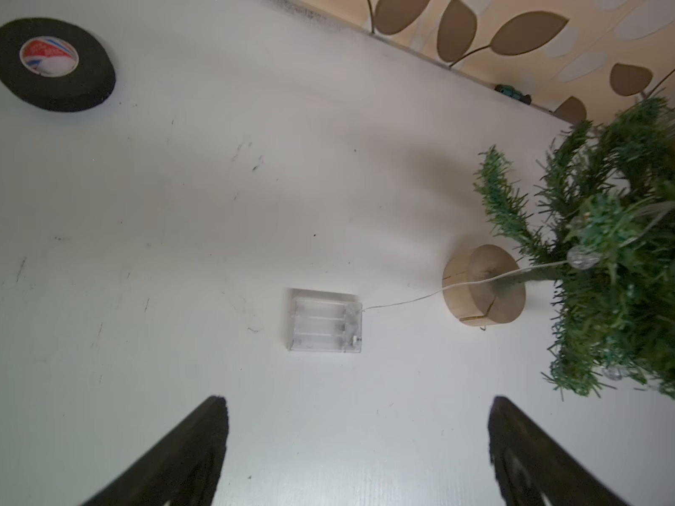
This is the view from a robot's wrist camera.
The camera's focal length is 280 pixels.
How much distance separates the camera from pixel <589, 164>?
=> Its depth is about 23.5 centimeters.
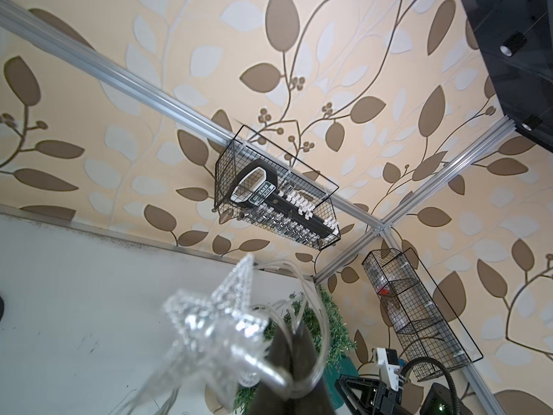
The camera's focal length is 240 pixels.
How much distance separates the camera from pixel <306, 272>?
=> Its depth is about 113.1 centimeters.
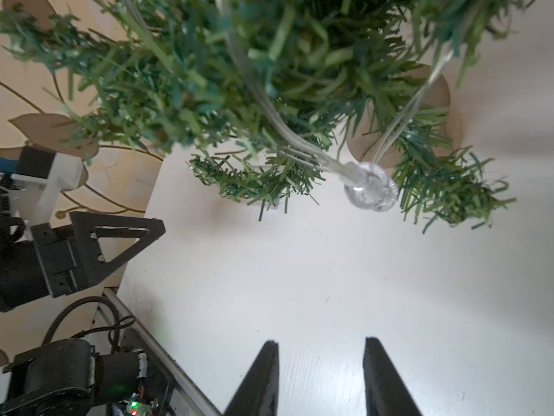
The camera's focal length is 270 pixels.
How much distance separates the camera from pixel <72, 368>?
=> Its depth is about 38.7 centimeters.
